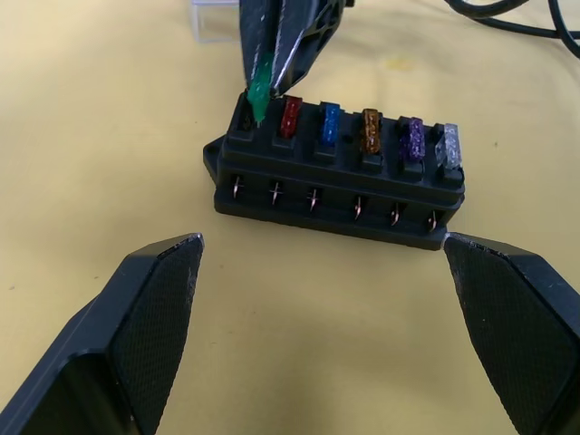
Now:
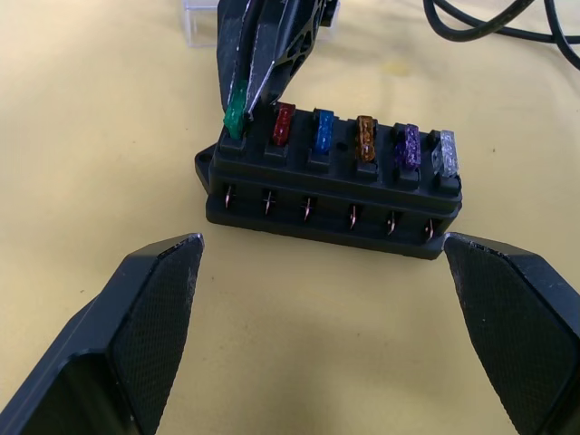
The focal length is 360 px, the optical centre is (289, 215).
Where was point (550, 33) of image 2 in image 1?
[554, 28]
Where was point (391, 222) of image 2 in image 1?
[394, 213]
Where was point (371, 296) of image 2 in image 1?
[374, 287]
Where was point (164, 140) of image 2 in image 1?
[172, 134]
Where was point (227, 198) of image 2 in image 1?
[235, 188]
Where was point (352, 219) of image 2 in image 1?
[357, 210]
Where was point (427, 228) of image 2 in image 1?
[430, 219]
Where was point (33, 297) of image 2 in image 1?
[45, 285]
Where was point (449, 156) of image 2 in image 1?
[452, 148]
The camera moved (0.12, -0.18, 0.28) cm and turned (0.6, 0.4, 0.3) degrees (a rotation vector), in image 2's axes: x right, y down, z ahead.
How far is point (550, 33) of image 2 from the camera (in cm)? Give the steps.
Match in image 1: (554, 28)
Lens distortion: small
Without the rotation = (554, 28) rotated by (-0.6, -0.4, -0.3) degrees = (548, 32)
Parallax in x = 548 - 550 = -2 px, too small to triangulate
Depth ≈ 26.6 cm
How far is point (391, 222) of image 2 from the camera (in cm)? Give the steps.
Match in image 1: (394, 213)
Lens distortion: small
Without the rotation = (394, 213) rotated by (-0.6, -0.4, -0.3) degrees = (391, 216)
Parallax in y = 216 - 222 = -6 px, too small to triangulate
Depth ≈ 13.7 cm
